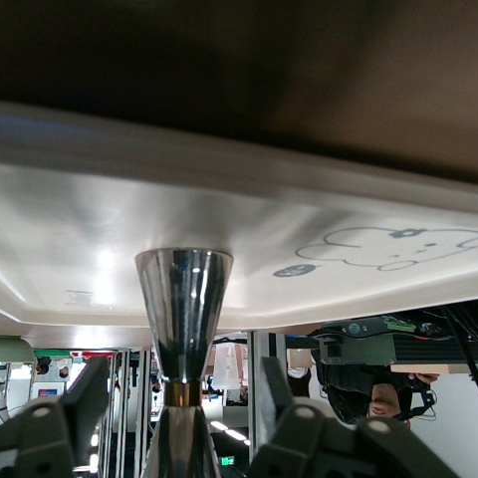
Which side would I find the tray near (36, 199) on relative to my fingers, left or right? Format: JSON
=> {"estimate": "left"}
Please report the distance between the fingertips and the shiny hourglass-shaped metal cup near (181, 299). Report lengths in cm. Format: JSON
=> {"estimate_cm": 4.7}
